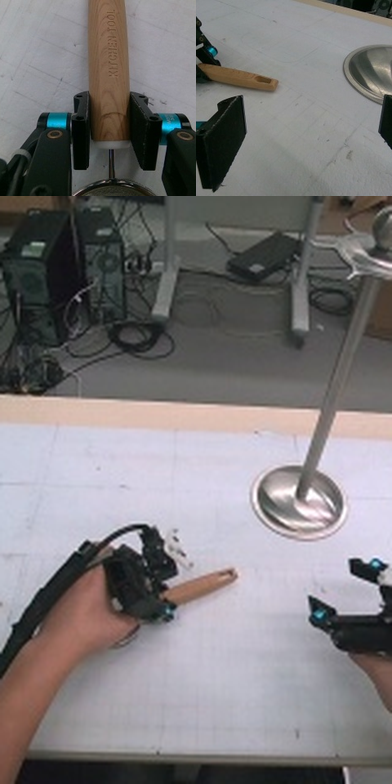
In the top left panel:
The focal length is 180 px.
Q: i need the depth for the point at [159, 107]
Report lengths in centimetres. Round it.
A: Approximately 11 centimetres.
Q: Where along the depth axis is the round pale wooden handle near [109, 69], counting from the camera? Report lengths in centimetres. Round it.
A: It's roughly 9 centimetres from the lens.
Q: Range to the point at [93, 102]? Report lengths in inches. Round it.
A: 3 inches, roughly.
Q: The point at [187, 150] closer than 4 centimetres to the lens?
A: No.
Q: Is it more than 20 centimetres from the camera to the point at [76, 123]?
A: No.
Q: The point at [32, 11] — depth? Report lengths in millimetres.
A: 120 millimetres, roughly.
